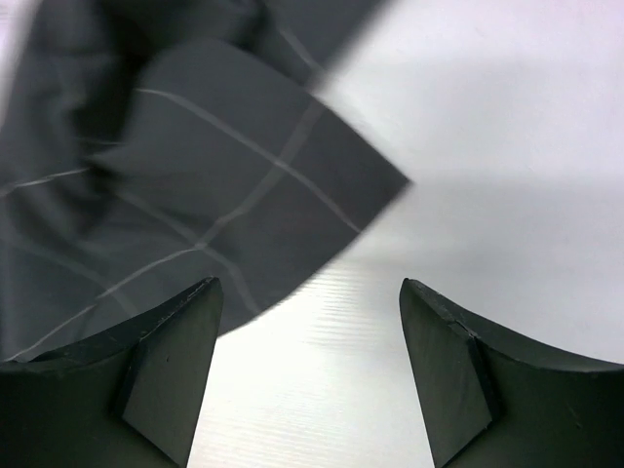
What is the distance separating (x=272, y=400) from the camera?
0.936ft

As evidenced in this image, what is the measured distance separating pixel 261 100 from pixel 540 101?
0.17 m

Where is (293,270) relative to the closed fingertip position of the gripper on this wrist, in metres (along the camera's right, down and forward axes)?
(-0.010, 0.005, 0.116)

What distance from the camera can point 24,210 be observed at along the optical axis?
0.27 meters

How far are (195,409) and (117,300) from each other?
0.20 m

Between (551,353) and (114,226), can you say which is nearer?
(551,353)

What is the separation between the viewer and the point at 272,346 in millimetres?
279

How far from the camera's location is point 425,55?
234mm

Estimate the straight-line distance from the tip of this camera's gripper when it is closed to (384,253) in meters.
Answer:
0.12

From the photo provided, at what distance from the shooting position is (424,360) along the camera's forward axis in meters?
0.11

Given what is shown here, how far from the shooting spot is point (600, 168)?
0.23m

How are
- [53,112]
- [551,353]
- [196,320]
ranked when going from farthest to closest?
[53,112], [196,320], [551,353]

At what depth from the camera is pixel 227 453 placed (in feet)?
0.98

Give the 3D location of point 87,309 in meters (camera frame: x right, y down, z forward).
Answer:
(-0.165, 0.057, 0.284)

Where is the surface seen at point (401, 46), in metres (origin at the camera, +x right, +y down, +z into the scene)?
(0.057, -0.115, 0.236)

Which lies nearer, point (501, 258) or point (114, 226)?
point (501, 258)

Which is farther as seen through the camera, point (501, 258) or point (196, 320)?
point (501, 258)

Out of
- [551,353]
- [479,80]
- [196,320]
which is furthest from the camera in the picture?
[479,80]

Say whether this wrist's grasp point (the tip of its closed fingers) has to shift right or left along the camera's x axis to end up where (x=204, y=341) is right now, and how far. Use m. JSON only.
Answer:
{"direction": "left", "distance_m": 0.034}

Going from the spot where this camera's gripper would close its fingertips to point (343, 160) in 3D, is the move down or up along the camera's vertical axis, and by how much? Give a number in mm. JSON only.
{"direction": "up", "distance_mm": 68}

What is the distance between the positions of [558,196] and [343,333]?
0.532ft

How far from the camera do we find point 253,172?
252 mm

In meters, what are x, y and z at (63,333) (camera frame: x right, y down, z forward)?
(-0.182, 0.075, 0.282)

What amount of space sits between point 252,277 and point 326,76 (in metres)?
0.14

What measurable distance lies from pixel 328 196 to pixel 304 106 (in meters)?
0.06

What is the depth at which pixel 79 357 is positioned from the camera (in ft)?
0.24

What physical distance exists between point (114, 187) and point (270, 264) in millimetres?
123
